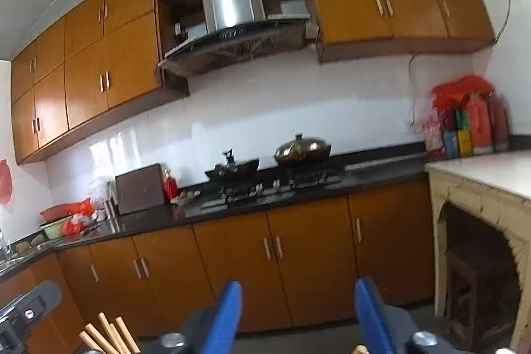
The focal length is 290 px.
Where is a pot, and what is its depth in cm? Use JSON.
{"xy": [301, 151], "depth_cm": 142.0}
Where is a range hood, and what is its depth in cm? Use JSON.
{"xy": [241, 33], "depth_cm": 121.8}
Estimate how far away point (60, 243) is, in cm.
142.3
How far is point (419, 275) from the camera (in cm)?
137.6
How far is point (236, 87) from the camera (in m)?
1.689
